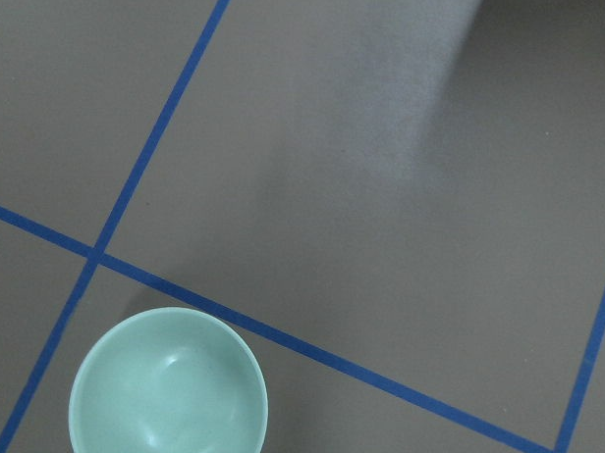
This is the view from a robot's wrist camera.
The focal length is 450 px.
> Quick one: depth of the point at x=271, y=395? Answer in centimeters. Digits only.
36.2
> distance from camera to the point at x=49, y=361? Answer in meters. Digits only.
0.367
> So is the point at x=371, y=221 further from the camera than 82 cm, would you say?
No.
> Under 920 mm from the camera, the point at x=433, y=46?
Yes.
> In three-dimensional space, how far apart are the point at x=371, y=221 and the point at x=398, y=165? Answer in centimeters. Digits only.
5.4
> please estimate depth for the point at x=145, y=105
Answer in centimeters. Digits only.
39.9
